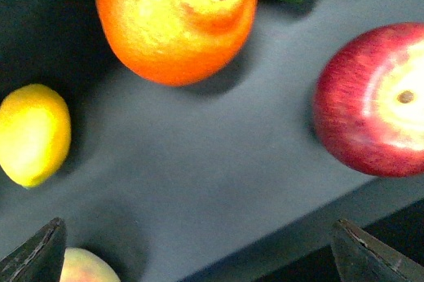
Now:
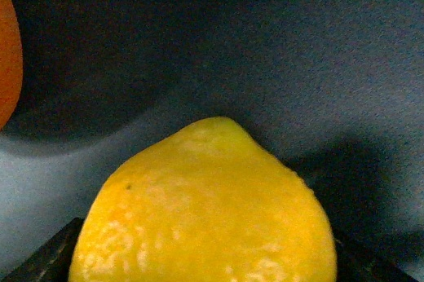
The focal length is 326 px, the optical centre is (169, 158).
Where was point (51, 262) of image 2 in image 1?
on the gripper
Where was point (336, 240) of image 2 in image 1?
on the gripper
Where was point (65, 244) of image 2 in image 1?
on the gripper
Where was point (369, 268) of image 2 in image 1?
on the gripper
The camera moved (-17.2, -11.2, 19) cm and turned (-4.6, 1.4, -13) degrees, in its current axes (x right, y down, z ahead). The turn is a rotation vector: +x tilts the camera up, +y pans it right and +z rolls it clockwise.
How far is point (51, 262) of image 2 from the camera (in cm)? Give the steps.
In image 1: it moves with the camera, so can't triangulate
Depth by eye ~ 7.6 cm
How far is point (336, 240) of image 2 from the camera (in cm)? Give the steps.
In image 1: it moves with the camera, so can't triangulate
Depth by eye ~ 8.8 cm
